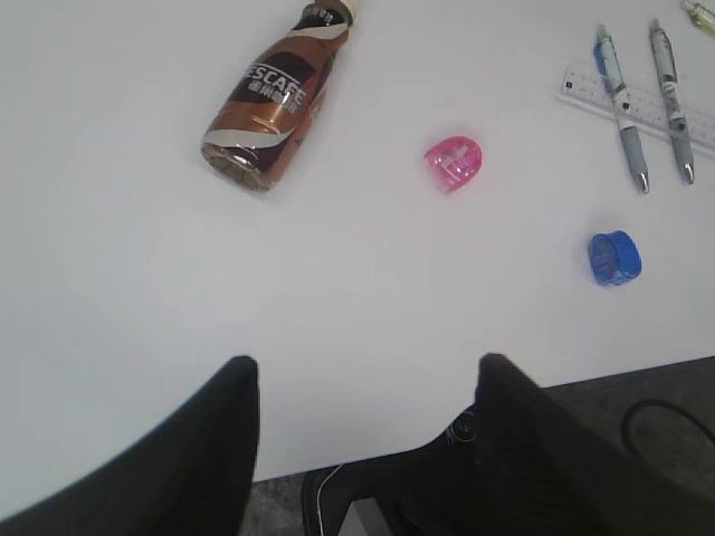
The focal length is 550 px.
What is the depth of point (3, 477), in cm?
34.8
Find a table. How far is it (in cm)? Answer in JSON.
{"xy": [134, 289], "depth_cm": 38.1}
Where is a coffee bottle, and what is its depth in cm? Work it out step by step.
Pixel: (275, 98)
Opposite edges: (252, 65), (320, 105)
Size in pixels = √((320 − 252)² + (105 − 65)²) = 79 px
Actual size ≈ 5.3 cm
Distance = focal length × actual size ÷ size in pixels = 550 × 5.3 ÷ 79 = 36.9 cm
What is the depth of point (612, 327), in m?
0.421
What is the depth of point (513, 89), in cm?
45.1
